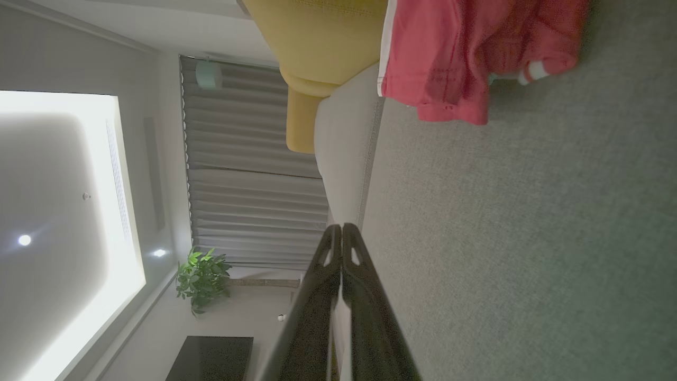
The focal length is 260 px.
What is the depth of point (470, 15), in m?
0.118
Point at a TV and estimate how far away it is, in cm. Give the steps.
Pixel: (212, 359)
Edge pixels: (176, 358), (248, 358)
Span in pixels = 248 - 176 = 72 px
Real span ≈ 76.2 cm
Distance from the camera = focal length * real span / span in pixels = 260 * 76.2 / 72 = 275.2 cm
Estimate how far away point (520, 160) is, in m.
0.142
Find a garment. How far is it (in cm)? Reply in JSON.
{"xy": [455, 41], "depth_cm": 12.5}
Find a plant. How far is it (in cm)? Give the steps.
Pixel: (203, 275)
Edge pixels: (200, 313), (205, 254)
Span in pixels = sqrt((205 - 200)^2 + (313 - 254)^2) = 59 px
Real span ≈ 79.0 cm
Distance from the camera = focal length * real span / span in pixels = 260 * 79.0 / 59 = 348.1 cm
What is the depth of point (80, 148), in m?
2.084
